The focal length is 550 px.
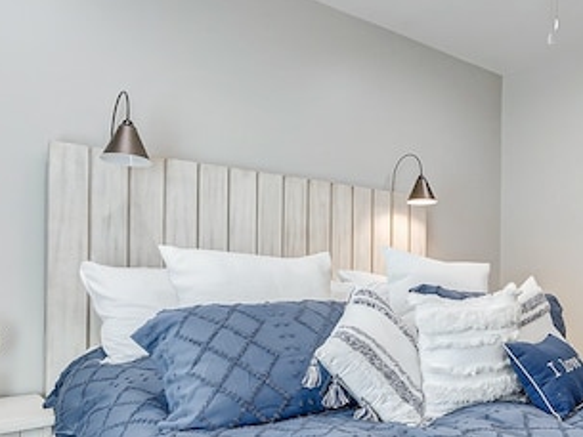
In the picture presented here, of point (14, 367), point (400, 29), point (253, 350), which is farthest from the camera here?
point (400, 29)

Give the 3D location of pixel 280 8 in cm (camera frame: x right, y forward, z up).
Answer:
(-3, 305, 108)

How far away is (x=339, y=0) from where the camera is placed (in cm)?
315

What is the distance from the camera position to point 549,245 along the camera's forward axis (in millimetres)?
3472

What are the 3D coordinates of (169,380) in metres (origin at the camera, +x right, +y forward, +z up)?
(-0.31, 1.52, -0.44)

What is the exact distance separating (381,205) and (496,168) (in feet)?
3.90

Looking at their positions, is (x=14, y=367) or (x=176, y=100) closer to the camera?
(x=14, y=367)

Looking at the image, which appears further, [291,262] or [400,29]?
[400,29]

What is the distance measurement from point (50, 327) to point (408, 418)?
1464mm

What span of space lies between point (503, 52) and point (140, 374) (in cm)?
305

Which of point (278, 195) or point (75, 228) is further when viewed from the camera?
point (278, 195)

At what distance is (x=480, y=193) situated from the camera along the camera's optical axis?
376cm

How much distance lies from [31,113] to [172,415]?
146 centimetres

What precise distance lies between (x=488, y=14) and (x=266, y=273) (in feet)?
6.78

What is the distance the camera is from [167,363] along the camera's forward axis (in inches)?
61.8

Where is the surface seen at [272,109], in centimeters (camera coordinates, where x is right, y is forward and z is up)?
(-7, 296, 55)

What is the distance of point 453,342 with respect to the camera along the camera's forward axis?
1629mm

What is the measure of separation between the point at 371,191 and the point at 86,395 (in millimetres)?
1915

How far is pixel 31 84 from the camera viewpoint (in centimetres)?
240

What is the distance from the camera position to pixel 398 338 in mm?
1650

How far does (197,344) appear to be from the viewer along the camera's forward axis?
157 cm

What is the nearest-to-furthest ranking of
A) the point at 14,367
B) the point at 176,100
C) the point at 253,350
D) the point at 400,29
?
1. the point at 253,350
2. the point at 14,367
3. the point at 176,100
4. the point at 400,29

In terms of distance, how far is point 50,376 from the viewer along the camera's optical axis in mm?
2251
